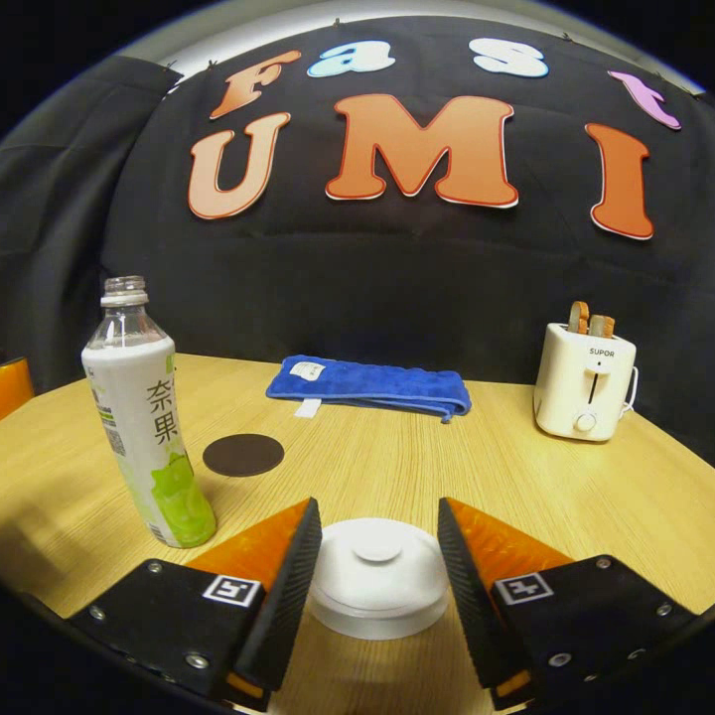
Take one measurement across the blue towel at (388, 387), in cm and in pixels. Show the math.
Physical size: about 34.3 cm
Endpoints: (280, 372), (469, 399)
Size in pixels = sqrt((469 - 280)^2 + (399 - 372)^2) = 191 px
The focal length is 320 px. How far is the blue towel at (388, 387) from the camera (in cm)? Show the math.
Depth = focal length * physical size / size in pixels = 320 * 34.3 / 191 = 57.5 cm
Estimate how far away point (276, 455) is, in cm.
32.7
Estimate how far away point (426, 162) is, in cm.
50.7
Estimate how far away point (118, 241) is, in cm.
64.9
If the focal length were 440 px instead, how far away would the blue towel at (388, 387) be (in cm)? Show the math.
Depth = focal length * physical size / size in pixels = 440 * 34.3 / 191 = 79.0 cm
